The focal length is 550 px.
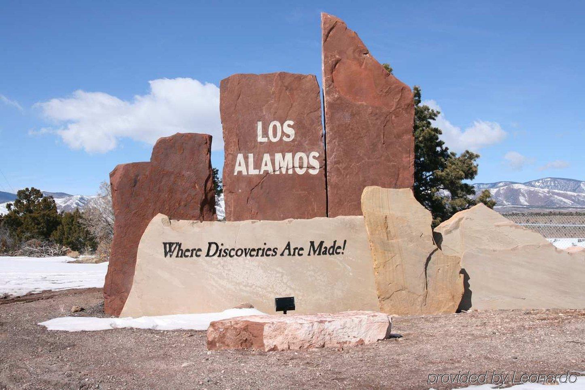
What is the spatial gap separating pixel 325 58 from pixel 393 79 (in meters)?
1.20

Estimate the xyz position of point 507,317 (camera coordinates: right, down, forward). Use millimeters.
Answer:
(2939, 1673, 7465)

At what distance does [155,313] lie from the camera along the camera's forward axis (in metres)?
8.17

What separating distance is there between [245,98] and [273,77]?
23.1 inches

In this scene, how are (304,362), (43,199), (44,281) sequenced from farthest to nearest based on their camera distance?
(43,199)
(44,281)
(304,362)

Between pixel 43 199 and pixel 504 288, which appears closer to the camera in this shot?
pixel 504 288

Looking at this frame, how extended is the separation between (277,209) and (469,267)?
10.4 ft

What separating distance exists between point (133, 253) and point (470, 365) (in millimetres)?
5647

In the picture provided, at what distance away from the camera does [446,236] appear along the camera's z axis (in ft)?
28.8

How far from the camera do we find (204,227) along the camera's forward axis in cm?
849

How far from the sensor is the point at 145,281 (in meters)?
8.26

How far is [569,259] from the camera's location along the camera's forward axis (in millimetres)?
8555

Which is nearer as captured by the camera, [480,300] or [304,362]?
[304,362]

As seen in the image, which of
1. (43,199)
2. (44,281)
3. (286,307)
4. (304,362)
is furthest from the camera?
(43,199)

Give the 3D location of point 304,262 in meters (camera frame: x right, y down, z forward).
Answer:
(0.19, 1.04, 8.40)

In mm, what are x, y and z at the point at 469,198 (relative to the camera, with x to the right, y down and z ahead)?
(5711, 118, 17625)

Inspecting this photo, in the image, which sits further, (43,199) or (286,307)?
(43,199)

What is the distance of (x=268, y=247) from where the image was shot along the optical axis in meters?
8.41

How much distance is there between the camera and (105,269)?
15.7 meters

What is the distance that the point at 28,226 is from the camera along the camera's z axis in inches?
960

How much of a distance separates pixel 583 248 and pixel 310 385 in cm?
628

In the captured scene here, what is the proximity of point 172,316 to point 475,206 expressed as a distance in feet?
16.7

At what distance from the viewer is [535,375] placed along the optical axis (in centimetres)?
468
